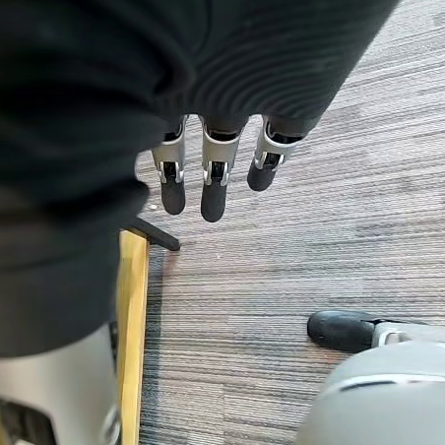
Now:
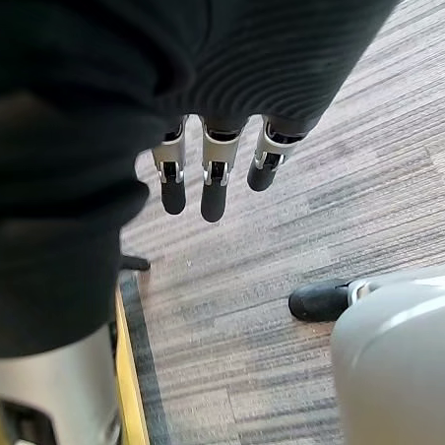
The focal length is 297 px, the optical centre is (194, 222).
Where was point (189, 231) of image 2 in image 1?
[226, 225]
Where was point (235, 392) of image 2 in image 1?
[231, 391]
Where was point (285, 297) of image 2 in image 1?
[305, 316]
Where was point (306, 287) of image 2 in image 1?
[330, 312]
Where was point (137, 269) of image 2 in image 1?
[167, 248]
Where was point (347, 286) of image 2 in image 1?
[373, 324]
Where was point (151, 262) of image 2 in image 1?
[181, 244]
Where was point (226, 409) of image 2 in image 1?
[218, 404]
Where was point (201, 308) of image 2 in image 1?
[219, 302]
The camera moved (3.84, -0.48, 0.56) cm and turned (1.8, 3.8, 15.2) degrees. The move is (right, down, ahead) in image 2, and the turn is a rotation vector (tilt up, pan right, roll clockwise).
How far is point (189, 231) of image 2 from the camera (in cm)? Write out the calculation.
Same point in image 1: (226, 225)
Lens distortion: small
With the camera's turn undone = (226, 225) rotated by (-1.8, -3.8, -15.2) degrees = (207, 228)
Disparity in x = 207 - 189 = 18 px
Pixels from centre = 207 - 194 = 13 px
Depth = (focal length × move right - pixels from centre × move ahead) / disparity = (297 × 3.84 - 13 × 0.56) / 18 = (1140.48 - 7.28) / 18 = 1133.2 / 18 = 63.0 cm
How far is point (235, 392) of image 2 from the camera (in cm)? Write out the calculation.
Same point in image 1: (231, 391)
Lens distortion: small
With the camera's turn undone = (231, 391) rotated by (-1.8, -3.8, -15.2) degrees = (256, 388)
Disparity in x = 256 - 235 = 21 px
Pixels from centre = 256 - 194 = 62 px
Depth = (focal length × move right - pixels from centre × move ahead) / disparity = (297 × 3.84 - 62 × 0.56) / 21 = (1140.48 - 34.72) / 21 = 1105.76 / 21 = 52.7 cm
